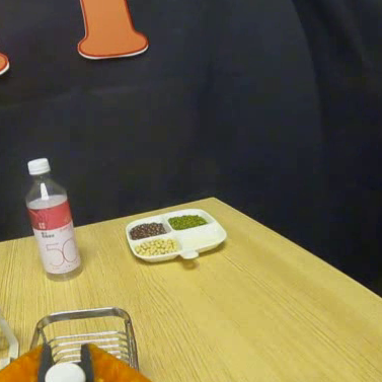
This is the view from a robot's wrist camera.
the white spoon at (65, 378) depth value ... 9.4 cm
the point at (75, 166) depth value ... 66.6 cm
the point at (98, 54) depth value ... 62.9 cm
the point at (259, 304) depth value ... 35.9 cm
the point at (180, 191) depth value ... 78.1 cm
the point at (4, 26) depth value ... 53.3 cm
